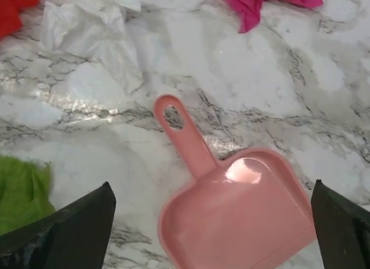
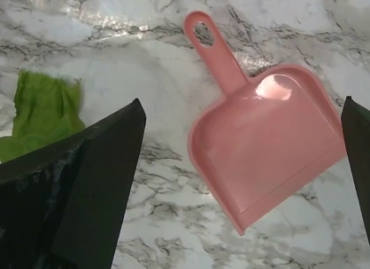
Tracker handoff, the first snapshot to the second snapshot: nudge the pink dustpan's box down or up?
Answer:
up
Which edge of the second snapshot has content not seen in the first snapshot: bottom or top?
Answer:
bottom
